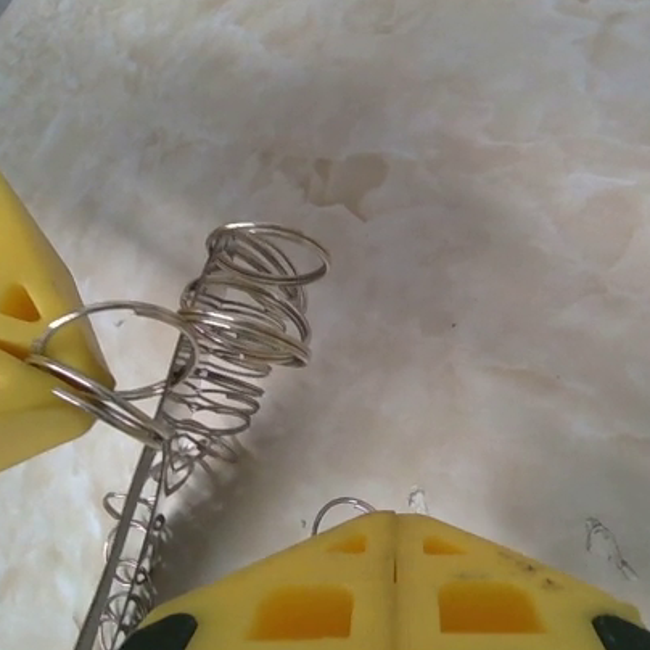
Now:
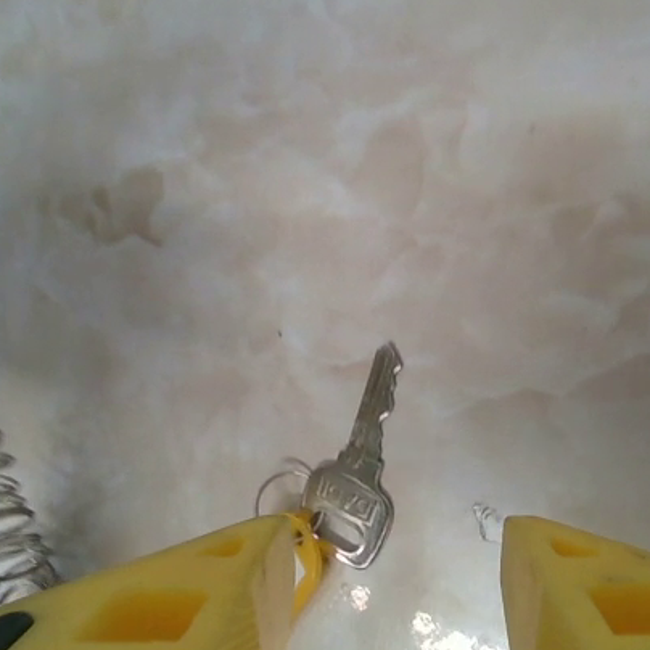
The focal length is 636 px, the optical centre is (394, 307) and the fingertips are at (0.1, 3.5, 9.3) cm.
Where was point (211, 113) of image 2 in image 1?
[452, 133]
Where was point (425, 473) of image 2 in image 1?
[550, 479]
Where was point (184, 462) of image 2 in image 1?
[324, 405]
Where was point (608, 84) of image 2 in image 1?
out of view
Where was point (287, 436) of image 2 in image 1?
[429, 411]
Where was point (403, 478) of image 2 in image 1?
[527, 477]
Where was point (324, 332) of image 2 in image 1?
[495, 336]
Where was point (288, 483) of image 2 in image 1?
[416, 449]
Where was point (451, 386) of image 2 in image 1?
[600, 415]
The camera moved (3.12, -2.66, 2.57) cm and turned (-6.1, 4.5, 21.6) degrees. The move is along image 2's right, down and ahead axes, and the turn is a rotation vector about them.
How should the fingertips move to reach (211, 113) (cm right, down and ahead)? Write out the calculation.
Same point in image 1: (452, 133)
Lens distortion: small
Without the rotation = (452, 133) rotated by (6.1, -4.5, -21.6) degrees = (321, 59)
Shift in x = 321 - 211 = 110 px
Pixels from centre = 321 - 394 = -73 px
Depth = (focal length × move right - pixels from centre × move ahead) / shift = (636 × 3.12 - (-73) × 2.57) / 110 = (1984.32 - (-187.61)) / 110 = 2171.93 / 110 = 19.7 cm
Right of the camera = (x - centre x) × depth / focal length = (211 - 394) × 19.7 / 636 = -5.7 cm
Down from the camera = (y - centre y) × depth / focal length = (113 - 307) × 19.7 / 636 = -6.0 cm
Offset = (right, down, depth) - fingertips = (-5.7, -6.0, 19.7) - (0.1, 3.5, 9.3) = (-5.8, -9.5, 10.4) cm
If I closed now, would that point be between the fingertips? no
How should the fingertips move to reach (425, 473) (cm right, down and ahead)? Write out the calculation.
Same point in image 1: (550, 479)
Lens distortion: small
Without the rotation = (550, 479) rotated by (6.1, -4.5, -21.6) degrees = (535, 350)
Shift in y = 350 - 473 = -123 px
Pixels from centre = 350 - 307 = 43 px
Depth = (focal length × move down - pixels from centre × move ahead) / shift = (636 × (-2.66) - 43 × 2.57) / (-123) = (-1691.76 - 110.51) / (-123) = -1802.27 / (-123) = 14.7 cm
Right of the camera = (x - centre x) × depth / focal length = (425 - 394) × 14.7 / 636 = 0.7 cm
Down from the camera = (y - centre y) × depth / focal length = (473 - 307) × 14.7 / 636 = 3.8 cm
Offset = (right, down, depth) - fingertips = (0.7, 3.8, 14.7) - (0.1, 3.5, 9.3) = (0.6, 0.3, 5.4) cm
If I closed now, would that point be between the fingertips? no
